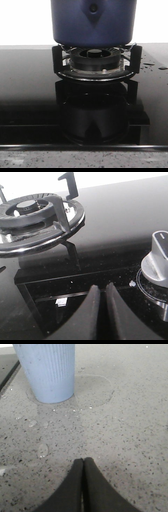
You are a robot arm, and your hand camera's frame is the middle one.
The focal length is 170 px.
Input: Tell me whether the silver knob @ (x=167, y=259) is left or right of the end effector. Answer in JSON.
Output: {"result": "right"}
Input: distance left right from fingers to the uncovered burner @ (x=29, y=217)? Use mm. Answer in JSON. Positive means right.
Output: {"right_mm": -111}
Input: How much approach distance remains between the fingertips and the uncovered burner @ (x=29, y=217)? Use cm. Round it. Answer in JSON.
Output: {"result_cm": 17}
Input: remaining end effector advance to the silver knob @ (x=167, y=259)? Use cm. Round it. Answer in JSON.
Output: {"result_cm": 3}
